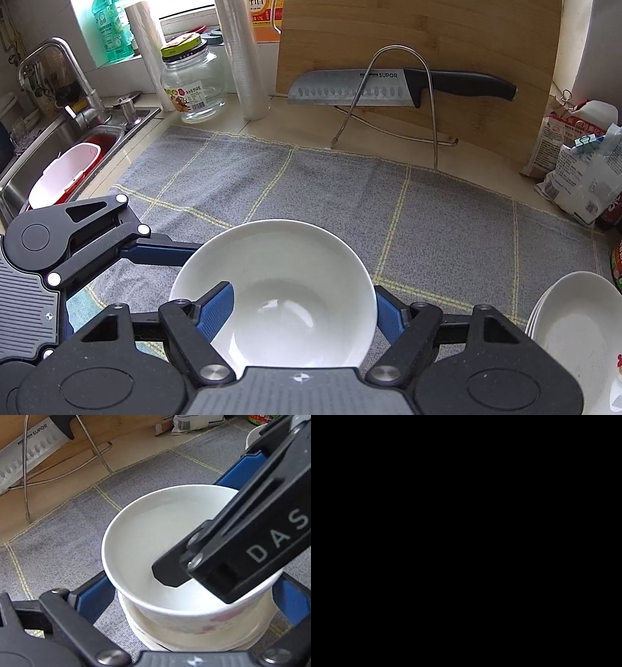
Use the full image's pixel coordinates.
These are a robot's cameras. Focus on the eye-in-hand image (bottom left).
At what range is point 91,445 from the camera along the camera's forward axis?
1.273 ft

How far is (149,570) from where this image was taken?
18.2 cm

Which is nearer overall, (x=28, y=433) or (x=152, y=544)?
(x=152, y=544)

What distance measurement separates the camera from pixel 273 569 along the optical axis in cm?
7.7

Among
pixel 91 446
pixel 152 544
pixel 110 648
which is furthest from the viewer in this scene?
pixel 91 446

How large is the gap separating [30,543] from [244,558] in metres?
0.314

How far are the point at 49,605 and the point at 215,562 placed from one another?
0.059 m

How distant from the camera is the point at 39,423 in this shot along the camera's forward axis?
333mm

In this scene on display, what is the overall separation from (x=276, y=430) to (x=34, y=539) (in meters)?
0.301

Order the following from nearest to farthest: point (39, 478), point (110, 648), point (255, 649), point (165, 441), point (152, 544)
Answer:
point (110, 648) < point (152, 544) < point (255, 649) < point (39, 478) < point (165, 441)

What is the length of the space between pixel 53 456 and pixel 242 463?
0.937 feet

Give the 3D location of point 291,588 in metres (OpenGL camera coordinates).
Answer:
(0.061, -0.023, -0.117)

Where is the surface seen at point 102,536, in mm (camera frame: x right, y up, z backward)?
(-64, 5, -333)

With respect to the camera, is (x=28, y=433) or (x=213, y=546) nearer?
(x=213, y=546)

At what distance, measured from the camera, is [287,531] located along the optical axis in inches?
2.76

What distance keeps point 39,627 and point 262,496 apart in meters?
0.092

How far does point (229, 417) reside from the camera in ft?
1.725

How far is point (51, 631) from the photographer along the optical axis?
10.0 cm

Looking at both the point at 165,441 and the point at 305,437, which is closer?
the point at 305,437

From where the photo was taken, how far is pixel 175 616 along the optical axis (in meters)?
0.121

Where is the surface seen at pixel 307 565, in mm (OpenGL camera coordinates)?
(157, -30, -266)

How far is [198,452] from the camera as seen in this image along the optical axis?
0.444 meters

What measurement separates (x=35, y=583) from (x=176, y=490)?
0.202 meters
